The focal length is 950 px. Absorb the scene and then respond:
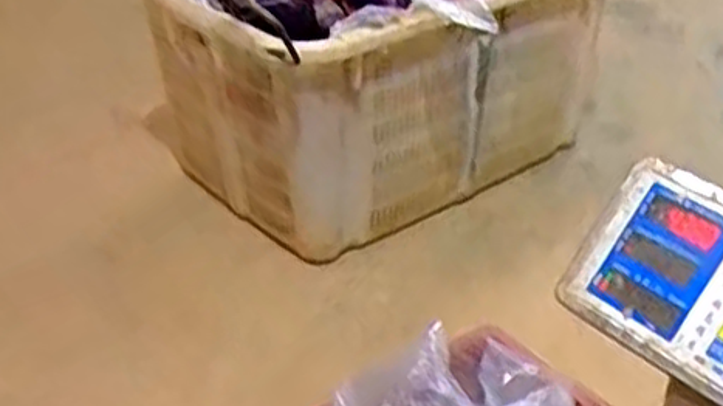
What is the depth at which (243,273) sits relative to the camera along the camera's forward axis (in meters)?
1.331

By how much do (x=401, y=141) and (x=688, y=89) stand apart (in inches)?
29.68

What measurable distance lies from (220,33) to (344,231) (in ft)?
1.077

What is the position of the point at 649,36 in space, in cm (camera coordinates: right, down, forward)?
(60.3, -35.0, 193.8)

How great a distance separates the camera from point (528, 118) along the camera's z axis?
1429 mm

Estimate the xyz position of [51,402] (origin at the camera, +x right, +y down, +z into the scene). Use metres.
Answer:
(-0.358, 0.231, 1.140)

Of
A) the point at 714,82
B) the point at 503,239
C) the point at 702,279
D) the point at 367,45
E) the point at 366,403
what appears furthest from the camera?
the point at 714,82

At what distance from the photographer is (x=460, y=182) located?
1426 mm

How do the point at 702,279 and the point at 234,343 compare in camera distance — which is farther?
the point at 234,343

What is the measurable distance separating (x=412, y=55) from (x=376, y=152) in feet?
0.471

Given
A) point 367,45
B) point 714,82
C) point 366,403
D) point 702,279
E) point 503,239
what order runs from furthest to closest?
point 714,82, point 503,239, point 367,45, point 702,279, point 366,403

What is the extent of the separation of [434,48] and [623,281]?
1.801 ft

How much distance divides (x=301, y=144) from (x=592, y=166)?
19.43 inches

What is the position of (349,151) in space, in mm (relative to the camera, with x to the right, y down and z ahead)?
(-16, -70, 1278)

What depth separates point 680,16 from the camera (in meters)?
2.038

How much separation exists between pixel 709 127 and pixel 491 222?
509 millimetres

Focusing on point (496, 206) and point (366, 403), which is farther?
point (496, 206)

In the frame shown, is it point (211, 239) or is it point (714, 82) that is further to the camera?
point (714, 82)

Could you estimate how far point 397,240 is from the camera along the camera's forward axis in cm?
132.9

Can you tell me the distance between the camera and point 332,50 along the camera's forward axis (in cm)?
111.0

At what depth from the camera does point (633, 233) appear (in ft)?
2.522

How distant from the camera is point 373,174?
4.268 ft

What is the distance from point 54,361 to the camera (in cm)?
115.0
